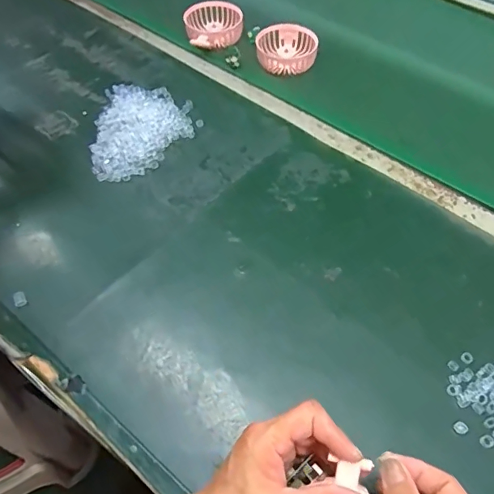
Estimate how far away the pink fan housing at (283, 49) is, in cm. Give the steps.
Opposite edges: (255, 46), (318, 46)
Actual size ≈ 9.3 cm
Size in the image = 318 − 255 = 63 px
Focal length ≈ 440 px
Depth = focal length × actual size ÷ size in the image = 440 × 9.3 ÷ 63 = 65.0 cm
